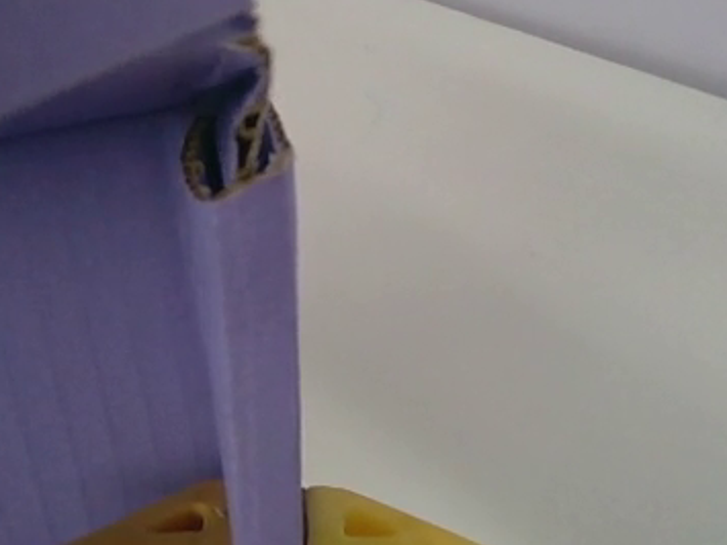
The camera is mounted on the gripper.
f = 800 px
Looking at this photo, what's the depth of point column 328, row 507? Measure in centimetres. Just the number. 8.6
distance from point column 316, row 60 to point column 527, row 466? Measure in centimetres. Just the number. 36.2
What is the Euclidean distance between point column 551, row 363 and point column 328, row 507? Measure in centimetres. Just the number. 33.1
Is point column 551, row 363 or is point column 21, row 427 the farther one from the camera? point column 551, row 363
